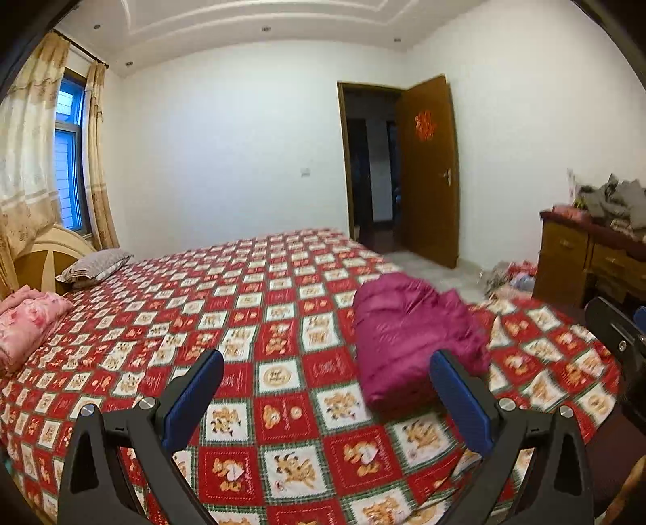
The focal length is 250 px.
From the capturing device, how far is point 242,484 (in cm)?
21.9

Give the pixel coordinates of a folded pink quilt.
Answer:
[24, 323]

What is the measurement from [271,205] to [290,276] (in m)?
1.744

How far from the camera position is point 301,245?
1.280 m

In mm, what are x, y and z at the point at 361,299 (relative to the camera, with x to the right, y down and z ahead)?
(76, 46, 522)

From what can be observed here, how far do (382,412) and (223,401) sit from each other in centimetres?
25.7

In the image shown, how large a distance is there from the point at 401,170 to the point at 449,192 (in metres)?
0.838

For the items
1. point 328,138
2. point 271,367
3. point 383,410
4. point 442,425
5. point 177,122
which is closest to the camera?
point 442,425

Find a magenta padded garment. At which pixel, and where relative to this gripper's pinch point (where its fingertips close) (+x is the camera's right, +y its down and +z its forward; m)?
(412, 335), offset (0.138, 0.057, 0.240)

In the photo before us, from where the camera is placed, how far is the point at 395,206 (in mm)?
3369

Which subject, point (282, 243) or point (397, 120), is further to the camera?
point (397, 120)

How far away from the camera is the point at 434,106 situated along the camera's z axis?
6.463ft

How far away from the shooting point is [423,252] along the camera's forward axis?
2.889 m

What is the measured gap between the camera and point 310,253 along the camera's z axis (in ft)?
3.679

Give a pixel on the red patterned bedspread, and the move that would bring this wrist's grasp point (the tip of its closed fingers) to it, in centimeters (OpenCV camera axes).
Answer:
[242,323], offset (-20.7, 8.0, 46.5)

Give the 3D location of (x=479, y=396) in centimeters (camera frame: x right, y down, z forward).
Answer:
(5.8, 4.5, 7.3)

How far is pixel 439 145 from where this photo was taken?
2131mm

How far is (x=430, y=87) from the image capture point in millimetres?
1901

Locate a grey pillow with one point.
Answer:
(95, 265)

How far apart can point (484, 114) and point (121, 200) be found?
3541mm

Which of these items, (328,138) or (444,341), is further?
(328,138)
